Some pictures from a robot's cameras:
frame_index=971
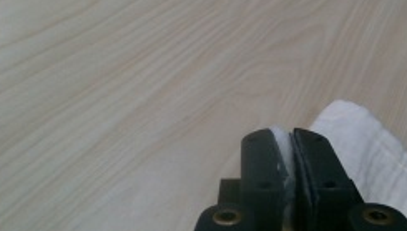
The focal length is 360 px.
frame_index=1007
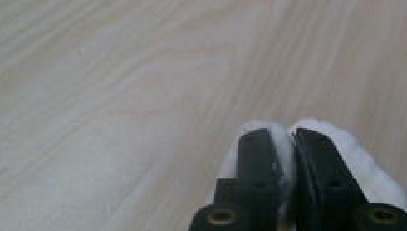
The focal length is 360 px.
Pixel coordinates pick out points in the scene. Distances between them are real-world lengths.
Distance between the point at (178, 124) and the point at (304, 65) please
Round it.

8 cm

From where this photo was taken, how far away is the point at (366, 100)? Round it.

That's 18 cm.

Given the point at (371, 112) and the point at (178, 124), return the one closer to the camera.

Closer: the point at (178, 124)

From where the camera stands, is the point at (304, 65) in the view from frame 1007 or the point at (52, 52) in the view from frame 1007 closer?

The closer one is the point at (52, 52) in the view from frame 1007.

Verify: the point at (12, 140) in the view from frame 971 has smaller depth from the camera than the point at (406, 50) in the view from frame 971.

yes

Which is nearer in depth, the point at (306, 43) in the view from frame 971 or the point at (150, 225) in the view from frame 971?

The point at (150, 225) in the view from frame 971 is the nearer one.

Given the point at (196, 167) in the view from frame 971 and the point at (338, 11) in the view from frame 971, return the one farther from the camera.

I'd go with the point at (338, 11) in the view from frame 971.

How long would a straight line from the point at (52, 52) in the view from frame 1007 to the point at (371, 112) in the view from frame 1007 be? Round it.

The distance is about 15 cm.

